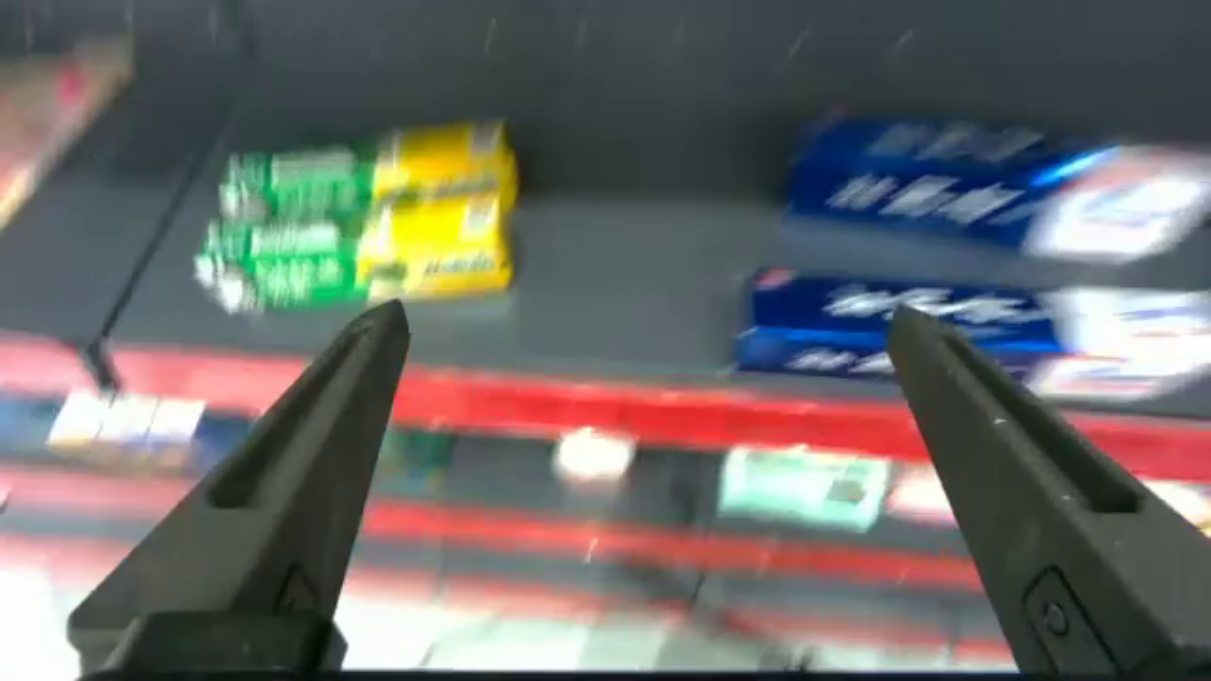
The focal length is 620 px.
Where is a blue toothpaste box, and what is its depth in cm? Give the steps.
Pixel: (1024, 190)
Endpoints: (992, 243), (1009, 127)
Span in the image = √((1009 - 992)² + (243 - 127)²) = 117 px
Actual span ≈ 6.9 cm
Depth = focal length × actual span / span in the image = 620 × 6.9 / 117 = 36.6 cm
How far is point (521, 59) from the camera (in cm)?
49.6
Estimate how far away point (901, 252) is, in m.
0.398
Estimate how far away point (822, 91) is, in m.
0.469
